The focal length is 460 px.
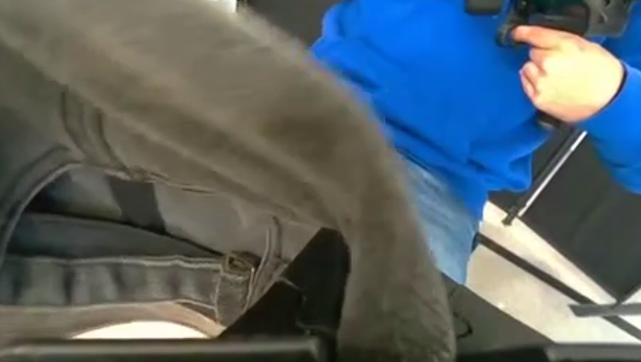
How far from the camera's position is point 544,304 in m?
1.89

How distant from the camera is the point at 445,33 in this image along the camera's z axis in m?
0.61

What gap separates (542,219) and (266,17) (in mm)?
1656

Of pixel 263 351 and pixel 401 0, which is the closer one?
pixel 263 351

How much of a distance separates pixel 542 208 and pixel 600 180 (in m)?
0.28

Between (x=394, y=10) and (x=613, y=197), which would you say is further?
(x=613, y=197)

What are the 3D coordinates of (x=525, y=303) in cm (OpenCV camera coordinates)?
(83.3, 49.4, 185.6)

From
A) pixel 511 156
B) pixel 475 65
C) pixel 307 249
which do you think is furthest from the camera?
pixel 511 156

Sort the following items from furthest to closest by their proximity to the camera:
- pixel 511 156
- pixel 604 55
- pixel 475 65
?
1. pixel 511 156
2. pixel 475 65
3. pixel 604 55

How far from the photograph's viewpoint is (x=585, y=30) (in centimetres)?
46.6

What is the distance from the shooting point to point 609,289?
6.833ft

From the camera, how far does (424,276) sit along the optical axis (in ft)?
0.25

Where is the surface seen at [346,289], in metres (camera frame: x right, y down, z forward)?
(0.004, 0.017, 0.074)

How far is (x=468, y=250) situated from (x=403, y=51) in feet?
0.98

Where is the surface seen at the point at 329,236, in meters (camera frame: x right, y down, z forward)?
(0.002, 0.012, 0.096)

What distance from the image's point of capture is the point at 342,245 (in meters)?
0.09

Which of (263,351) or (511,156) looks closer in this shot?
(263,351)

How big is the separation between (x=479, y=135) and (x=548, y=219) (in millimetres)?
1718

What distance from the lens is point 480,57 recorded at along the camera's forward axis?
605mm

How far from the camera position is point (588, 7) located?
451 millimetres

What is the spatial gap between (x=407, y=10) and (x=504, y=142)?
0.24 m

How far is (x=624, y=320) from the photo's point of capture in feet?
6.48
